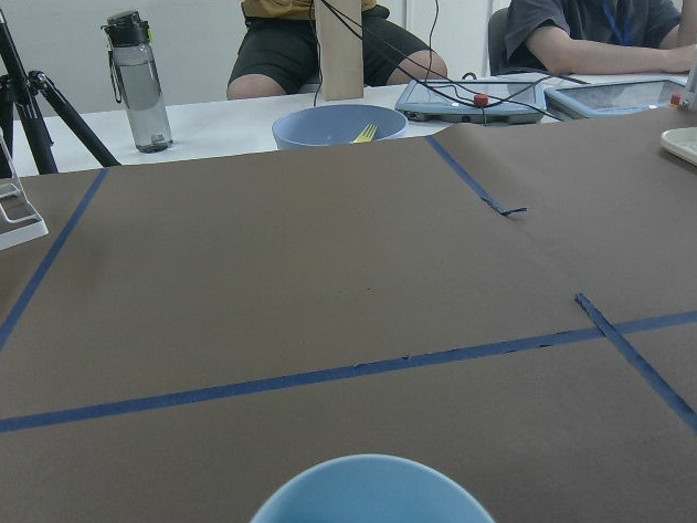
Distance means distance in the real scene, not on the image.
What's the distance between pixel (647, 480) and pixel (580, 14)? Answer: 148.6 cm.
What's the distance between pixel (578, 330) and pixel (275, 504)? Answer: 24.4 cm.
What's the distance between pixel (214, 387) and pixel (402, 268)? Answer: 17.4 cm.
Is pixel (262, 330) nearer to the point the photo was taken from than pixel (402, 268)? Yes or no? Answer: Yes.
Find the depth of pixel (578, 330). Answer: 33.8 cm.
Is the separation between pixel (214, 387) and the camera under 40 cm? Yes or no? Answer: Yes.
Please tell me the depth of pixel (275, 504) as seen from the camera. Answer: 17.2 cm.
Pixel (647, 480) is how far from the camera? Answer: 24.4 cm.
